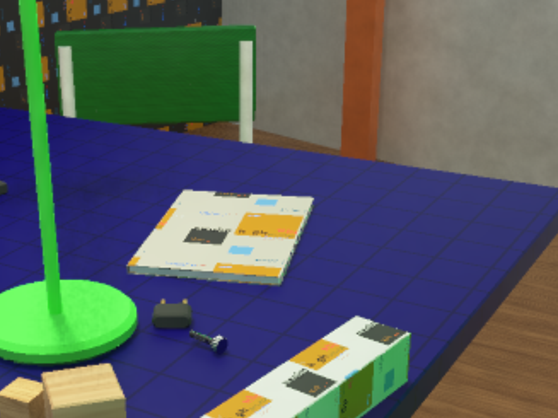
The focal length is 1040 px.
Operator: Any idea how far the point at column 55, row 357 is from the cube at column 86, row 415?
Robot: 142 mm
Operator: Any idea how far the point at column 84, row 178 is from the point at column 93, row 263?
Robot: 261 mm
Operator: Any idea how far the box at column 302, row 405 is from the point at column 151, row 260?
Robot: 342 mm
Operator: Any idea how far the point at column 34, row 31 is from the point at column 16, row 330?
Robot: 246 mm
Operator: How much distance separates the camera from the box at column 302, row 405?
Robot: 684 mm
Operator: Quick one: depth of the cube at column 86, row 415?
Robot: 670 mm
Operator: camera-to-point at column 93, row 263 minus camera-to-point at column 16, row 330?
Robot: 174 mm
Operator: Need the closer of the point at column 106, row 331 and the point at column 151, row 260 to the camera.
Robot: the point at column 106, row 331
